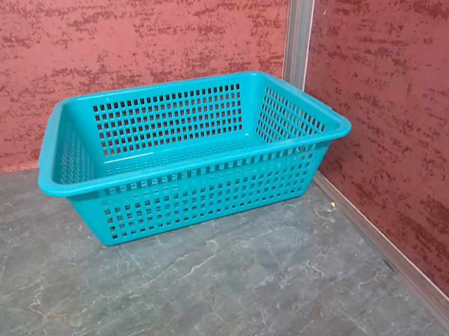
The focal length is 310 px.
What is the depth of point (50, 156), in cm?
33.1
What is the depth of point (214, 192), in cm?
36.0
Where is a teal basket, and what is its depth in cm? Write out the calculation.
Location: (161, 179)
Opposite edges: (38, 180), (350, 128)
Size in the image = √((350 − 38)² + (180 − 128)²) = 316 px
Actual size ≈ 33.6 cm
Depth = focal length × actual size ÷ size in the image = 310 × 33.6 ÷ 316 = 33.0 cm
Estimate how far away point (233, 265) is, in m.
0.342
